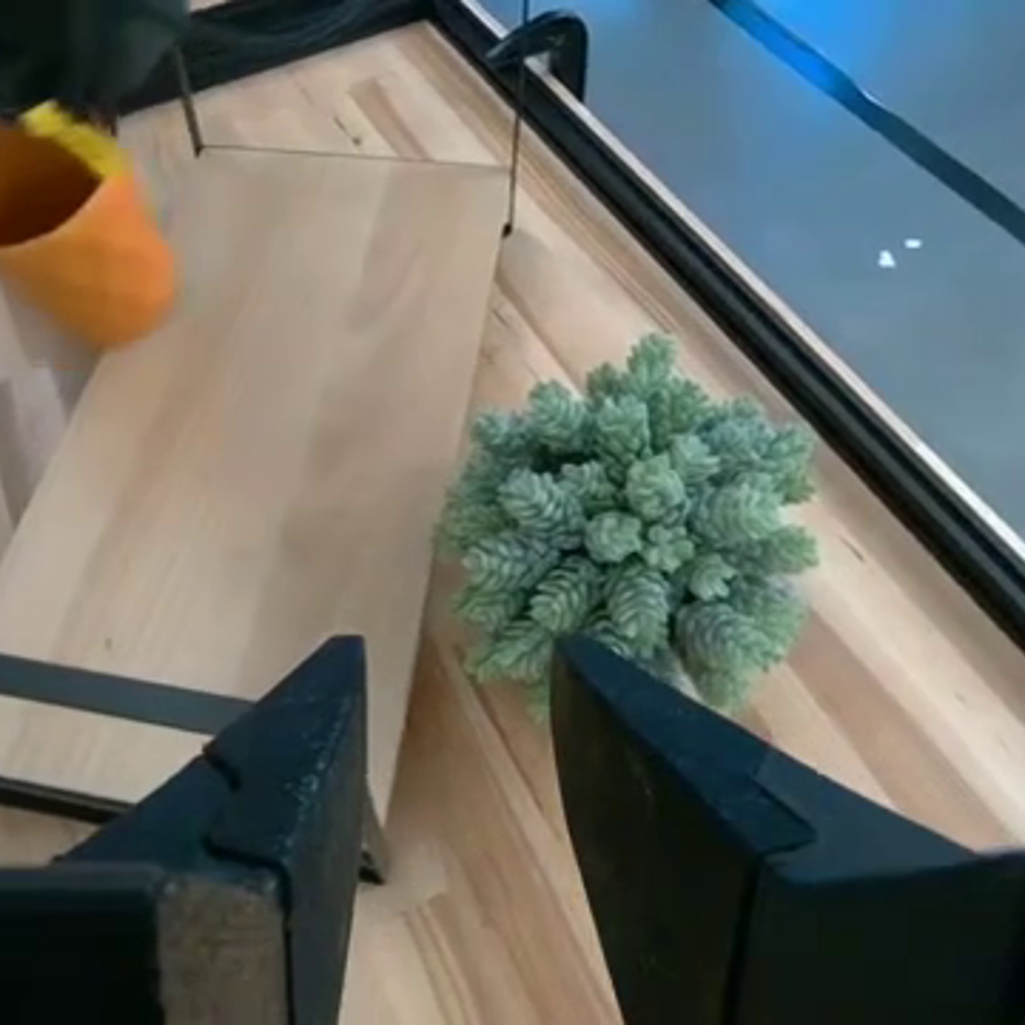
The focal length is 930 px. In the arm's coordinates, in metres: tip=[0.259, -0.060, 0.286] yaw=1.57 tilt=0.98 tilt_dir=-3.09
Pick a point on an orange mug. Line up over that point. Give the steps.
Orange mug: at (98, 300)
Where the gripper would land: (471, 1011)
Offset right in the picture ≈ -0.167 m
Offset up in the picture ≈ 0.303 m
Picture right, in the arm's axes = (cos(yaw), sin(yaw)) = (cos(1.57), sin(1.57)) = (0.001, 1.000)
Picture up, in the arm's axes = (-sin(yaw), cos(yaw)) = (-1.000, 0.001)
Move = offset right × picture right + offset up × picture up = -0.167 × (0.001, 1.000) + 0.303 × (-1.000, 0.001) = (-0.303, -0.167) m
New position = tip + move = (0.259, -0.060) + (-0.303, -0.167) = (-0.044, -0.227) m
Length of the move = √((-0.303)² + (-0.167)²) = 0.346 m
Lined up to begin with (within 0.02 m)? 0.346 ≥ 0.02, so no
